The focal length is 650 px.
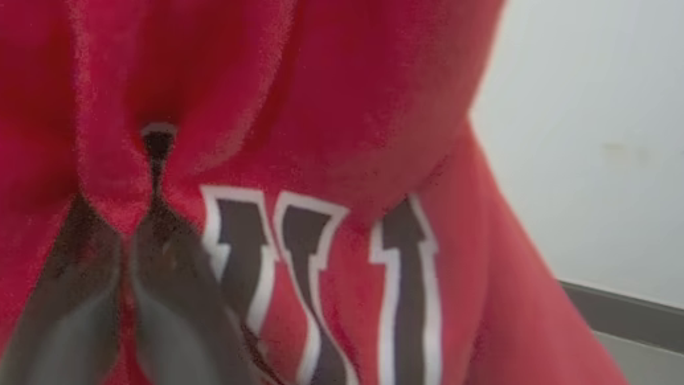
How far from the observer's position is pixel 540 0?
0.573 meters

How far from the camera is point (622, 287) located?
2.274 feet

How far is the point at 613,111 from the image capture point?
23.69 inches

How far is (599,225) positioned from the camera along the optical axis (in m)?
0.666

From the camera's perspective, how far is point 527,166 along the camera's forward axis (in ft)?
2.173
